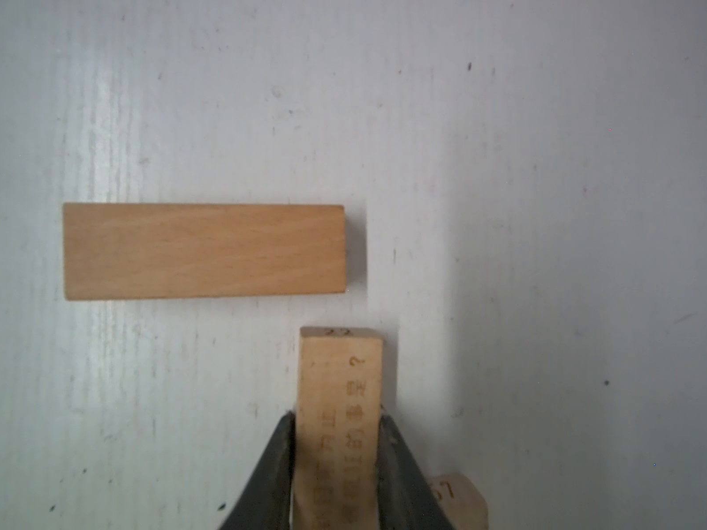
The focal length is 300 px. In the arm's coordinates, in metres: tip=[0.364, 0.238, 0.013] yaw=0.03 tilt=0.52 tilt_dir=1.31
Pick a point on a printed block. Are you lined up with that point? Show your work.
Printed block: pixel (338, 380)
Spot straight below the gripper: (331, 434)
Error right in the image ≈ 0.001 m
Error up in the image ≈ 0.019 m
Image right, in the arm's axes = (cos(yaw), sin(yaw)) = (cos(0.03), sin(0.03)) = (1.000, 0.030)
Image up, in the arm's axes = (-sin(yaw), cos(yaw)) = (-0.030, 1.000)
Move = error right * image right + error up * image up = 0.001 * (1.000, 0.030) + 0.019 * (-0.030, 1.000) = (0.000, 0.019) m
Target = tip + move = (0.364, 0.238) + (0.000, 0.019) = (0.364, 0.257) m
Length of the move = sqrt(0.000^2 + 0.019^2) = 0.019 m
Lined up (within 0.02 m)? 0.019 < 0.02, so yes
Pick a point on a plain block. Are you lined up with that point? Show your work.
Plain block: pixel (203, 250)
Spot straight below the gripper: (331, 434)
Error right in the image ≈ -0.037 m
Error up in the image ≈ 0.053 m
Image right, in the arm's axes = (cos(yaw), sin(yaw)) = (cos(0.03), sin(0.03)) = (1.000, 0.030)
Image up, in the arm's axes = (-sin(yaw), cos(yaw)) = (-0.030, 1.000)
Move = error right * image right + error up * image up = -0.037 * (1.000, 0.030) + 0.053 * (-0.030, 1.000) = (-0.039, 0.052) m
Target = tip + move = (0.364, 0.238) + (-0.039, 0.052) = (0.325, 0.290) m
Length of the move = sqrt((-0.039)^2 + 0.052^2) = 0.065 m
Lined up (within 0.02 m)? 0.065 >= 0.02, so no
